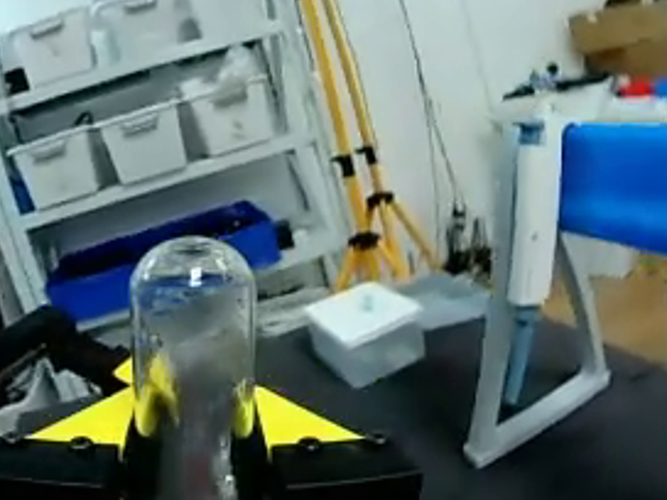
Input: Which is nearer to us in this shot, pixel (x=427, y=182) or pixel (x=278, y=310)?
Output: pixel (x=278, y=310)
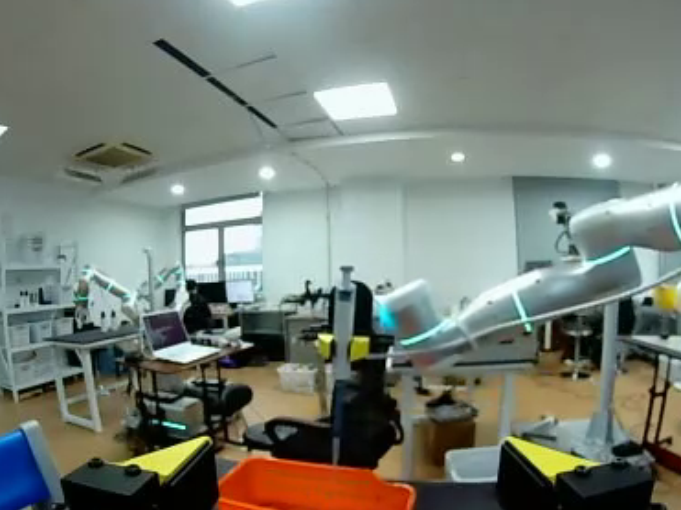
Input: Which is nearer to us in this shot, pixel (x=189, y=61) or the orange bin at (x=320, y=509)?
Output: orange bin at (x=320, y=509)
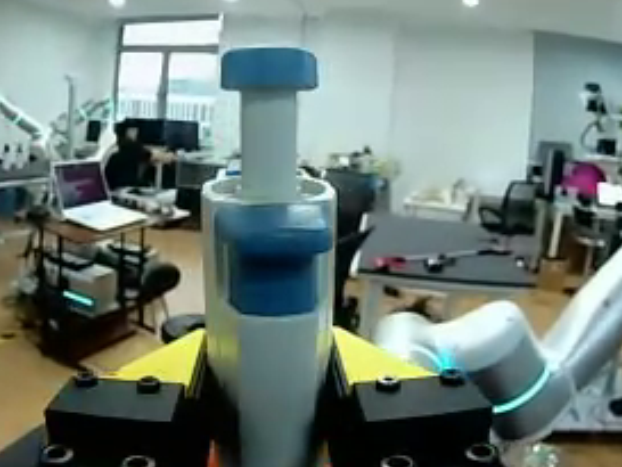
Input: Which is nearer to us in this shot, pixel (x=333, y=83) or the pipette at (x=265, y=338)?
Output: pipette at (x=265, y=338)
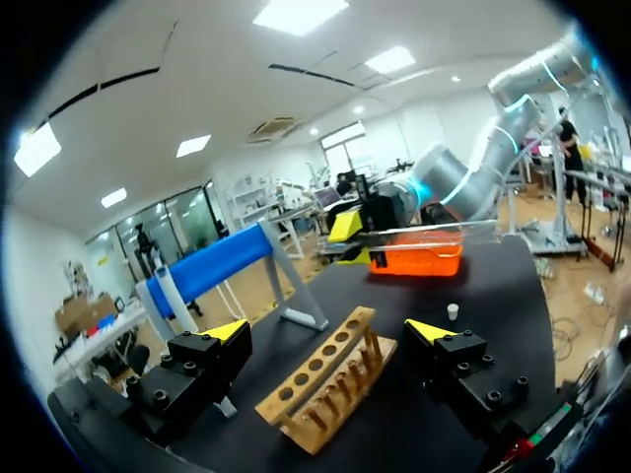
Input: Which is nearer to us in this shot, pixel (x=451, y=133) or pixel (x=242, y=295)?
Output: pixel (x=242, y=295)
